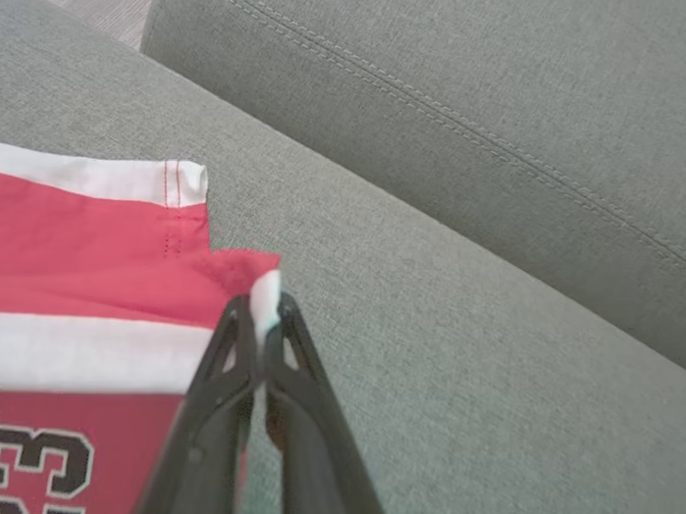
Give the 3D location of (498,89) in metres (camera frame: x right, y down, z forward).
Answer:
(0.096, -0.106, 0.331)

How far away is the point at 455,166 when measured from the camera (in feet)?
1.096

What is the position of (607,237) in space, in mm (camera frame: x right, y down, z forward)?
(164, -12, 336)

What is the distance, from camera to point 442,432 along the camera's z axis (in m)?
0.188

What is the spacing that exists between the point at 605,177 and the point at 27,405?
0.337 metres

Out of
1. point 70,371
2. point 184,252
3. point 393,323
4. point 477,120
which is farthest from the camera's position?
point 477,120

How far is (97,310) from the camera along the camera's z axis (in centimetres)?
14.0

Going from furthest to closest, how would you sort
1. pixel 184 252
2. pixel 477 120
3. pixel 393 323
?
pixel 477 120
pixel 393 323
pixel 184 252

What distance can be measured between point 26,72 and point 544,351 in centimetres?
26.9

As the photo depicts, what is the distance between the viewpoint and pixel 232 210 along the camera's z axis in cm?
20.4

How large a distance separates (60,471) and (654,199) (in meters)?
0.354

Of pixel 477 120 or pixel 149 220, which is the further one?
pixel 477 120

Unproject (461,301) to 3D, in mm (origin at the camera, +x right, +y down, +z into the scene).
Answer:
(51, 20, 226)

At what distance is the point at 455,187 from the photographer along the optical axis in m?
0.339

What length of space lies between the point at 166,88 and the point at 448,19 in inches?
7.91

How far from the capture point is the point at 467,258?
0.244 m

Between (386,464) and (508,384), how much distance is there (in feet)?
0.220

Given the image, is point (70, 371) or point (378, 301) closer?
point (70, 371)

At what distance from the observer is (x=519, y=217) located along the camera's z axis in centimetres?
34.0

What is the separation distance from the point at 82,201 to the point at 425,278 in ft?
0.483

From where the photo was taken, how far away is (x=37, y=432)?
4.90 inches

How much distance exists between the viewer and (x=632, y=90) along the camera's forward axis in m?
0.351
